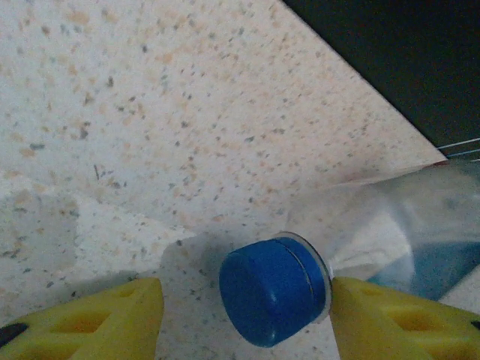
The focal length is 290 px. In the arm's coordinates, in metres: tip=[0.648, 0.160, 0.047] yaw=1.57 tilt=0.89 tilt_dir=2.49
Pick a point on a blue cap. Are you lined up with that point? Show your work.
Blue cap: pixel (275, 289)
Where the gripper would land if it went straight down: (245, 292)
Gap right in the picture: about 0.001 m
Gap up in the picture: about 0.003 m
Picture right, in the arm's axes = (cos(yaw), sin(yaw)) = (cos(1.57), sin(1.57)) = (0.001, 1.000)
Picture up, in the arm's axes = (-sin(yaw), cos(yaw)) = (-1.000, 0.001)
Move = gap right * picture right + gap up * picture up = 0.001 * (0.001, 1.000) + 0.003 * (-1.000, 0.001) = (-0.003, 0.001) m
Target = tip + move = (0.648, 0.160) + (-0.003, 0.001) = (0.645, 0.161) m
Length of the move = sqrt((-0.003)^2 + 0.001^2) = 0.003 m
Lined up (within 0.02 m)? 0.003 < 0.02, so yes
